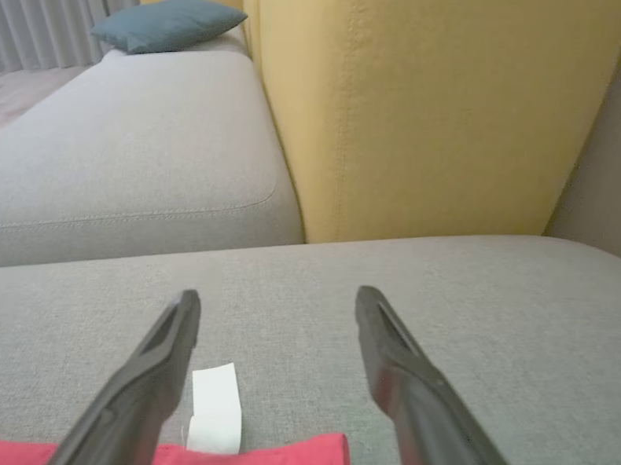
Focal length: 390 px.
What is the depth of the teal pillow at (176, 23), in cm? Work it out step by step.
True size ≈ 53.6 cm
Opposite edges: (101, 39), (241, 11)
Size in pixels = √((241 - 101)² + (39 - 11)²) = 143 px
Depth = focal length · true size / size in pixels = 390 · 53.6 / 143 = 146.2 cm
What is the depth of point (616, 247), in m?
0.420
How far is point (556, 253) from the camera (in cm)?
35.8
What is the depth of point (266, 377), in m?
0.230
